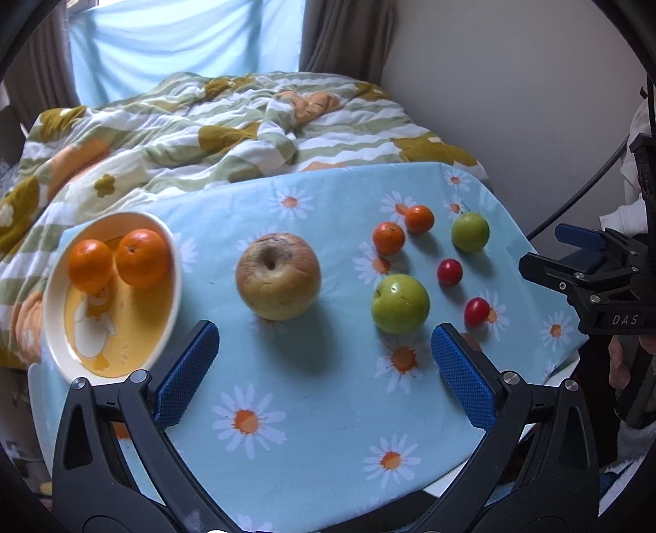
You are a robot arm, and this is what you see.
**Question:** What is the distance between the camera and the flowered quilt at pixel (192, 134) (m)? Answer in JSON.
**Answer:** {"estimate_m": 0.570}

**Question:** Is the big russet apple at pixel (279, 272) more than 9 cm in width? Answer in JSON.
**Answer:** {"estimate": false}

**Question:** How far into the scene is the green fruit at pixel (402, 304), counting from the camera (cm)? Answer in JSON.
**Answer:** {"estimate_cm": 19.9}

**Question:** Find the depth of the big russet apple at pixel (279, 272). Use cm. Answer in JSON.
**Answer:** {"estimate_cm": 18.6}

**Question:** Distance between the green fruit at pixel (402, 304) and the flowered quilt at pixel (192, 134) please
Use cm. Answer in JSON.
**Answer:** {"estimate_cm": 67.4}

